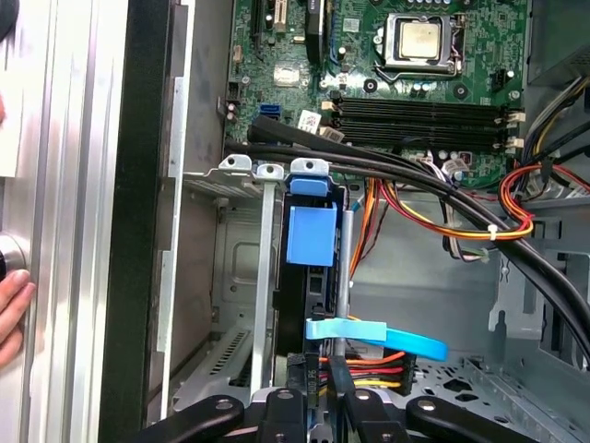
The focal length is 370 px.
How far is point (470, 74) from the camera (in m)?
0.300
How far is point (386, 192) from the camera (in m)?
0.245
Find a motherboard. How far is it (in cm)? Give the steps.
Location: (412, 77)
Endpoints: (228, 86), (521, 94)
Size in pixels = √((521 − 228)² + (94 − 86)²) = 293 px
Actual size ≈ 24.2 cm
Distance from the camera = focal length × actual size ÷ size in pixels = 370 × 24.2 ÷ 293 = 30.6 cm
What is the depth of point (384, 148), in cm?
30.0
